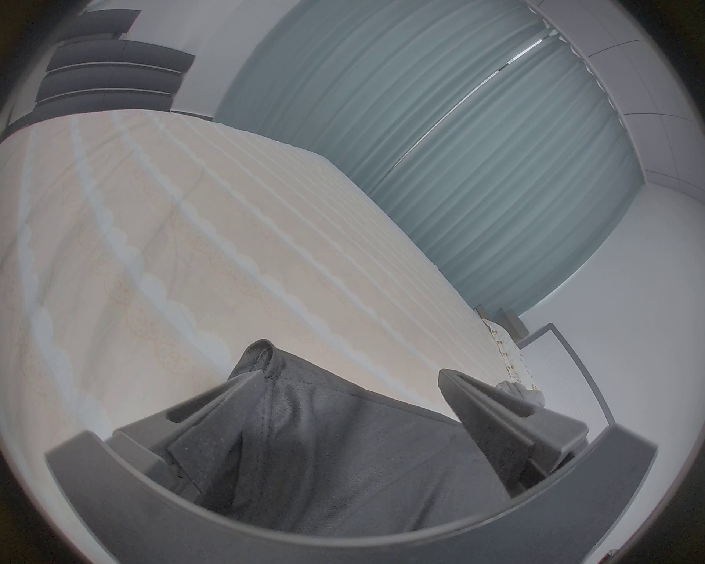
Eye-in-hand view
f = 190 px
Pixel x=298, y=404 lies at roughly 4.3 inches from the camera.
Pixel x=234, y=281 is at a depth of 5.6 inches.
In the depth comparison of pixel x=349, y=394 and pixel x=488, y=234, the closer one is pixel x=349, y=394.
The distance between the lens and pixel x=279, y=169 is 14.8 inches.
Measured from the camera, pixel x=498, y=183 is 40.8 inches away.
Pixel x=494, y=194 has a depth from the camera of 42.3 inches.
Pixel x=298, y=404 and pixel x=494, y=194 are 62.5 inches apart.
